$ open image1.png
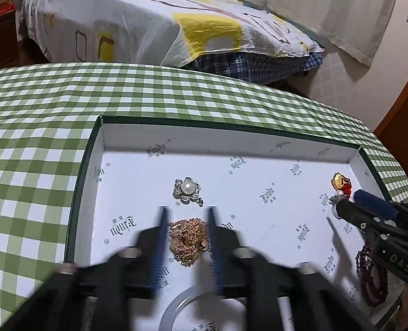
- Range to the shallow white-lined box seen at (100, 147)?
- 151 millimetres
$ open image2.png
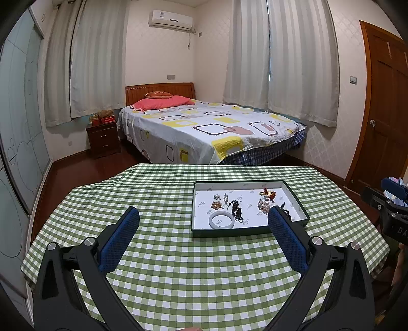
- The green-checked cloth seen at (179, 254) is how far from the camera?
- 312 millimetres
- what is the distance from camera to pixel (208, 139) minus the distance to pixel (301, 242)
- 731 millimetres
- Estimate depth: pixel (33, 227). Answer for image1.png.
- 106 millimetres
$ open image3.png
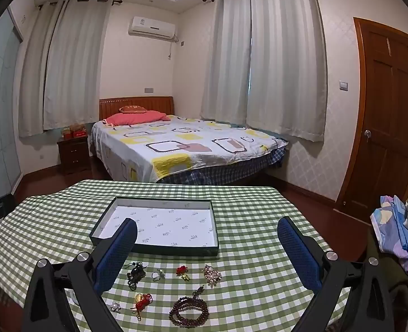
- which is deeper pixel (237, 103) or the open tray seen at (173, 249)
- pixel (237, 103)
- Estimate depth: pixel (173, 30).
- 2429 millimetres
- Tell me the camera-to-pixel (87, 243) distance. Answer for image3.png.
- 350 millimetres
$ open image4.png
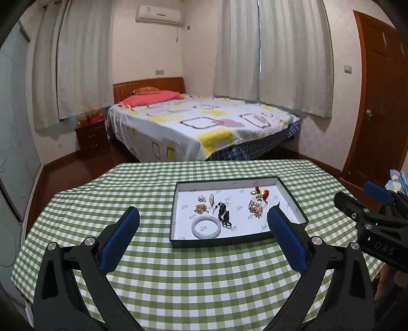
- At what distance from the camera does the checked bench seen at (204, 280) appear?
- 237 millimetres
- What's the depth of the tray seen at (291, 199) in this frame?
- 393 millimetres
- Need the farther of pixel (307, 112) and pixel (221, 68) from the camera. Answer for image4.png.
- pixel (221, 68)
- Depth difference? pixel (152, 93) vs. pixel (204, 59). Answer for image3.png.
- 467 millimetres
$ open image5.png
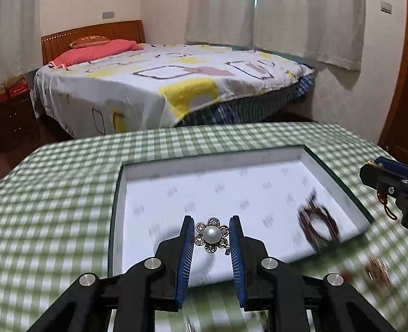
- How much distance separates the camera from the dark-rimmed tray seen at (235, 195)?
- 316 millimetres
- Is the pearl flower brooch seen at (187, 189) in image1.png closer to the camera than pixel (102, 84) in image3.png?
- yes
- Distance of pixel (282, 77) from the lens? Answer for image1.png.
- 939 millimetres
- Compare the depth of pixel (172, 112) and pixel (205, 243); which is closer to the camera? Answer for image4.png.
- pixel (205, 243)
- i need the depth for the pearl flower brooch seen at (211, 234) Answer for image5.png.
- 121 millimetres
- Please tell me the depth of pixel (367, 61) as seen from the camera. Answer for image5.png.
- 1113 millimetres
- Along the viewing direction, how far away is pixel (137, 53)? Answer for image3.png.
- 2312 millimetres
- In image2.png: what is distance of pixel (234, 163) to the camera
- 868 millimetres
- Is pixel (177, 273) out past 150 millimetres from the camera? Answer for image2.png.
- yes
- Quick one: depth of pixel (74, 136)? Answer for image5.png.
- 1125 millimetres
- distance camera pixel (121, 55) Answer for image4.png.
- 1798 millimetres
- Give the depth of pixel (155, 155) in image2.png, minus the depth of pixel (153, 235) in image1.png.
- 1189 millimetres
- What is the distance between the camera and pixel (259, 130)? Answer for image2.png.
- 1127 millimetres
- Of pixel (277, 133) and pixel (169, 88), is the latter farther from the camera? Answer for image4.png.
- yes
